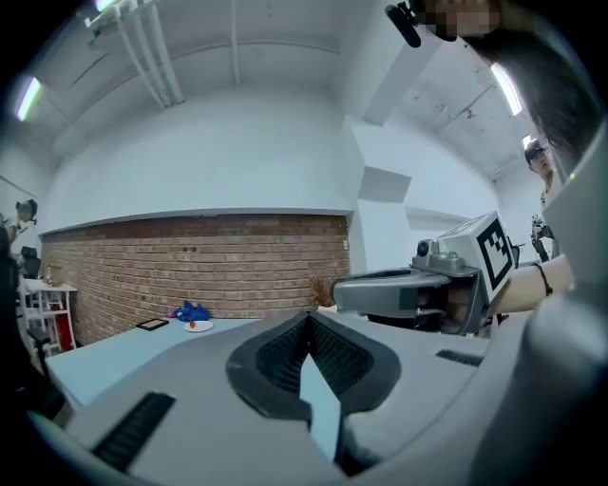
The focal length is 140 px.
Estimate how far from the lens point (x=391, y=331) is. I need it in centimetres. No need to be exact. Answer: 7cm
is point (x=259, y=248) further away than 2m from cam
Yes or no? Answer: No
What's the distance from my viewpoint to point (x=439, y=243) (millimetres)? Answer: 133mm
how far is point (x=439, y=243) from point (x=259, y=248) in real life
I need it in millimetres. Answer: 893mm
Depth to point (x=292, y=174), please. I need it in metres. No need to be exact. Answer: 0.89m
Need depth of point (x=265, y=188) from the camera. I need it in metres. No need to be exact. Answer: 0.84m
